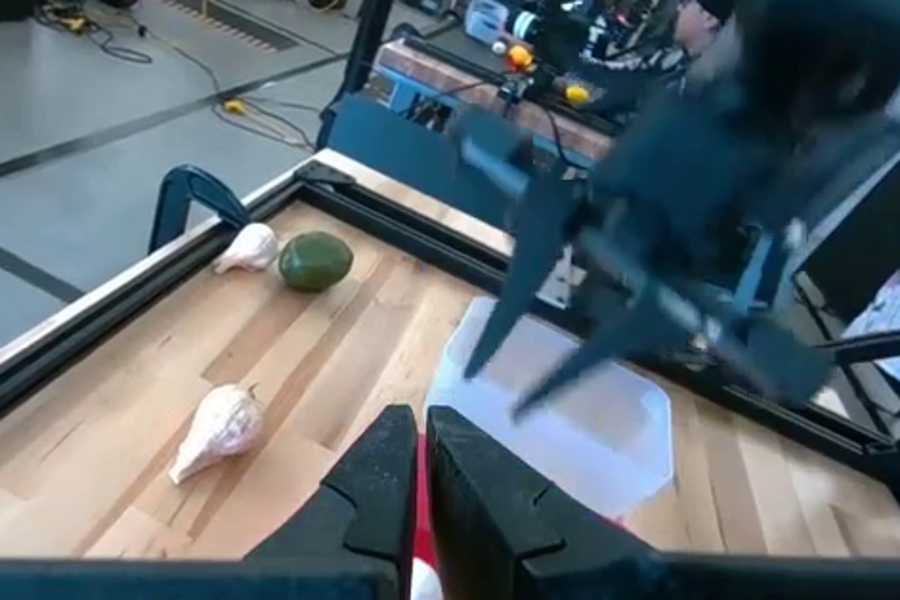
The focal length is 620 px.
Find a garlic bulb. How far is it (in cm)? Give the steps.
Pixel: (226, 423)
Edge pixels: (171, 479), (253, 396)
Span in the image = √((253 - 171)² + (479 - 396)²) = 117 px
Real span ≈ 7.0 cm
Distance from the camera = focal length × real span / span in the image = 620 × 7.0 / 117 = 37.1 cm
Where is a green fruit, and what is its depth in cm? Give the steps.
Pixel: (316, 257)
Edge pixels: (279, 261), (352, 261)
Span in the image = 352 - 279 = 73 px
Real span ≈ 6.8 cm
Distance from the camera = focal length × real span / span in the image = 620 × 6.8 / 73 = 57.8 cm
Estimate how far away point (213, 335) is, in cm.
49.0
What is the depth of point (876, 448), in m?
0.668
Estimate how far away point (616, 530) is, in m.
0.063
